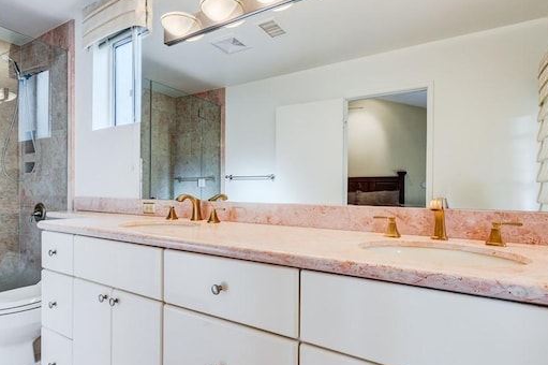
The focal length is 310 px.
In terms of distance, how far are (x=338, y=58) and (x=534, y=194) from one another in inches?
33.0

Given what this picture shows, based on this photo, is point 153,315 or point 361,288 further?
point 153,315

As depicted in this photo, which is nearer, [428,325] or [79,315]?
[428,325]

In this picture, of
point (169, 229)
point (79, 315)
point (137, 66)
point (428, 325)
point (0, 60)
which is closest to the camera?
point (428, 325)

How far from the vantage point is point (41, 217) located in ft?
7.59

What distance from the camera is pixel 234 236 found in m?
1.04

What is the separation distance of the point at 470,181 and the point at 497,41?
18.3 inches

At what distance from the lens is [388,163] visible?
120 centimetres

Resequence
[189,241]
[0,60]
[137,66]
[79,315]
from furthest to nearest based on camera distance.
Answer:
[0,60]
[137,66]
[79,315]
[189,241]

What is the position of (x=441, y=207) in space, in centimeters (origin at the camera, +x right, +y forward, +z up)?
(55, 103, -8)

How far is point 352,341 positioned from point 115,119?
202 centimetres

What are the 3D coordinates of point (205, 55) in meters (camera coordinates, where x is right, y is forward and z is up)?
(-0.37, 1.68, 0.68)

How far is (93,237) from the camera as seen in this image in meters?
1.22

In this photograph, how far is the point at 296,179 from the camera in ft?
4.55

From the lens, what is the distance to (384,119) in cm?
122

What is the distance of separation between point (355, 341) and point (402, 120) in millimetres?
817

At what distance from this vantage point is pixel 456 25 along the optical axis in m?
1.10

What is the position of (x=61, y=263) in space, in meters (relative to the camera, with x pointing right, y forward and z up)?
(-0.92, 1.35, -0.35)

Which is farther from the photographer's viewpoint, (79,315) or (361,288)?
(79,315)

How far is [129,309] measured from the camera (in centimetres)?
109

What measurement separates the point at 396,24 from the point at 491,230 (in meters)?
0.81

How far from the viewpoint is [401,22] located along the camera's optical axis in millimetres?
1191

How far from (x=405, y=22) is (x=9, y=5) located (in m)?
2.51
